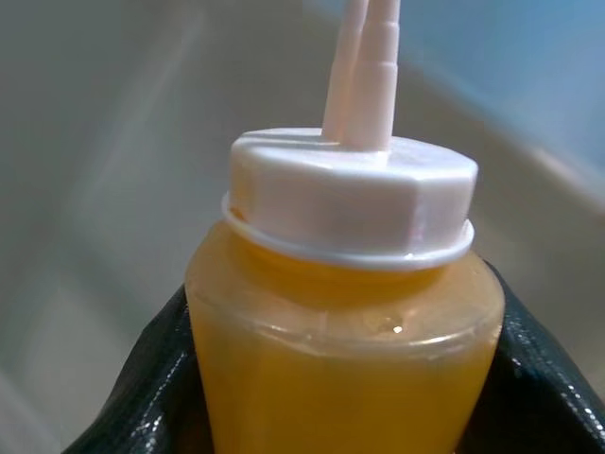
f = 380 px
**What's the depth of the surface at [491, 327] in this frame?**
0.060 metres.

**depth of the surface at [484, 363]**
0.059 metres.

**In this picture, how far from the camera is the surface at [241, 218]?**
0.061 metres.

